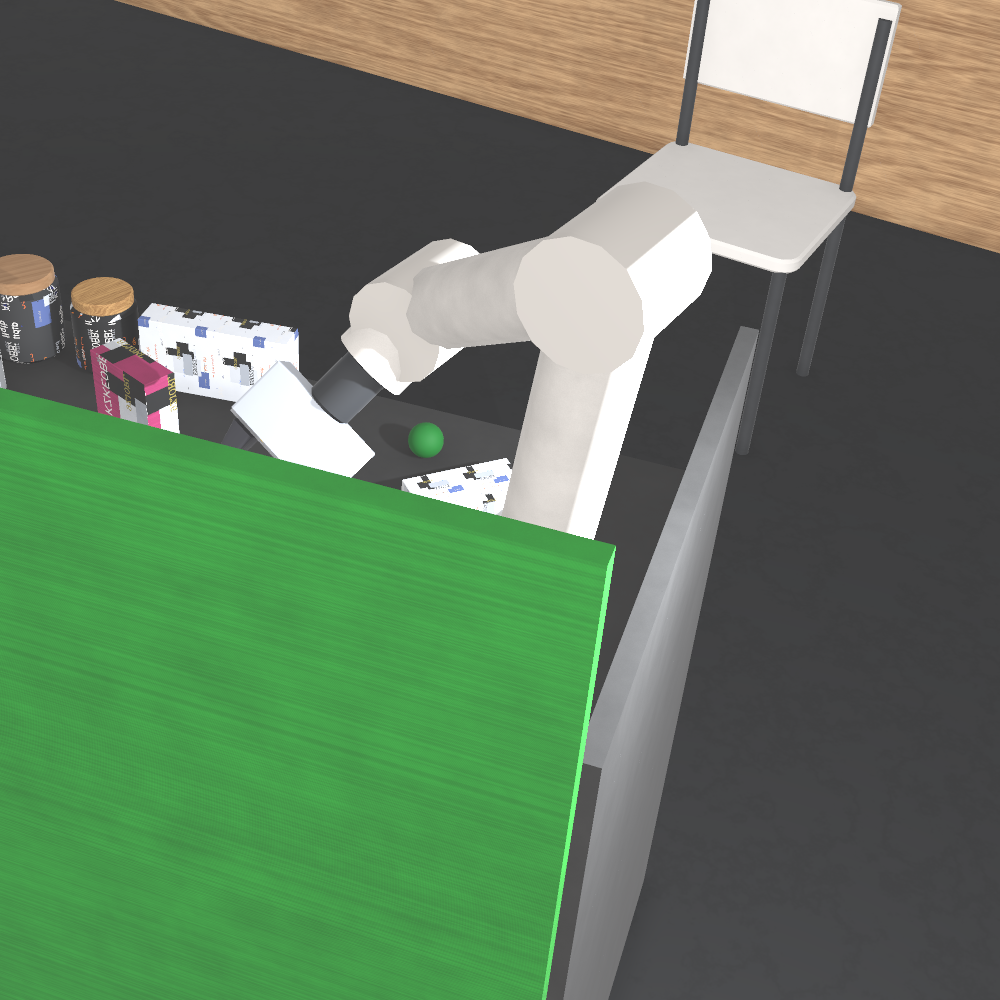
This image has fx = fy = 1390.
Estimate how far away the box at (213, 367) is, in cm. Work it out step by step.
Real size ≈ 9.8 cm
Opposite edges: (209, 396), (223, 316)
Apparent size = √((223 - 209)² + (396 - 316)²) = 81 px
Distance = focal length × real size / apparent size = 1390 × 9.8 / 81 = 168.2 cm
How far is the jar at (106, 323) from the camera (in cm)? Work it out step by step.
Real size ≈ 7.3 cm
Opposite edges: (73, 328), (137, 319)
Apparent size = √((137 - 73)² + (328 - 319)²) = 65 px
Distance = focal length × real size / apparent size = 1390 × 7.3 / 65 = 156.1 cm
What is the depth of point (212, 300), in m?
3.307
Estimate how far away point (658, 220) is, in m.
0.877
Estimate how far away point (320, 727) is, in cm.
95.7
